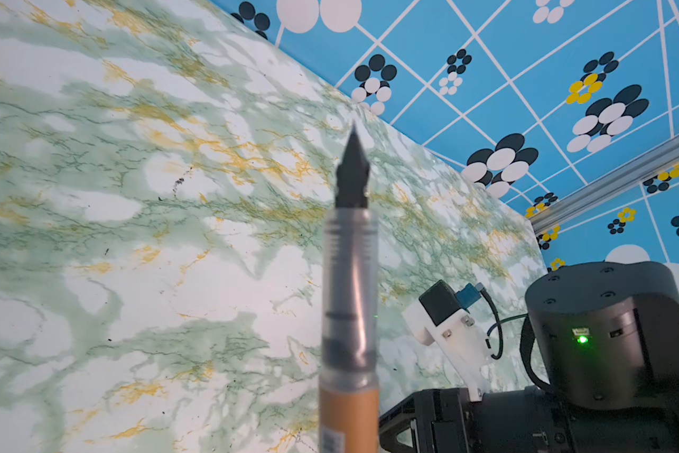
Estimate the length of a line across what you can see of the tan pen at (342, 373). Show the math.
Actual span ≈ 1.0 cm
Endpoints: (319, 373), (375, 373)
Span in the image = 375 - 319 = 56 px
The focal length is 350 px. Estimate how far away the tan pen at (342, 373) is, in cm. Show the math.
Depth = focal length × actual span / span in the image = 350 × 1.0 / 56 = 6.2 cm
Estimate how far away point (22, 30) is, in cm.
26.5
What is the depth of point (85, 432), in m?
0.20
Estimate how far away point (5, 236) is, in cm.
21.3
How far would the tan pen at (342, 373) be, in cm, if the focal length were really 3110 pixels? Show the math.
Depth = focal length × actual span / span in the image = 3110 × 1.0 / 56 = 55.5 cm
